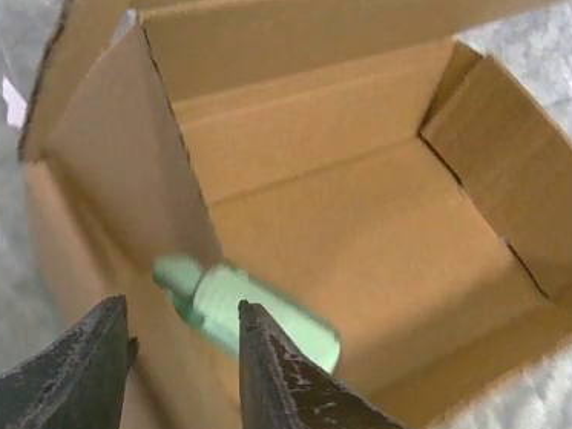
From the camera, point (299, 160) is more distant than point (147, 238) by 9.3 cm.
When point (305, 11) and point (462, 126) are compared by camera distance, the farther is point (462, 126).
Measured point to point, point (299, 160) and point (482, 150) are 7.9 cm apart.
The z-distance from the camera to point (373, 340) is 25.0 cm.
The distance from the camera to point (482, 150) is 28.4 cm.
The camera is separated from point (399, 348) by 25.3 cm.
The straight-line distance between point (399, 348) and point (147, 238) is 12.4 cm.
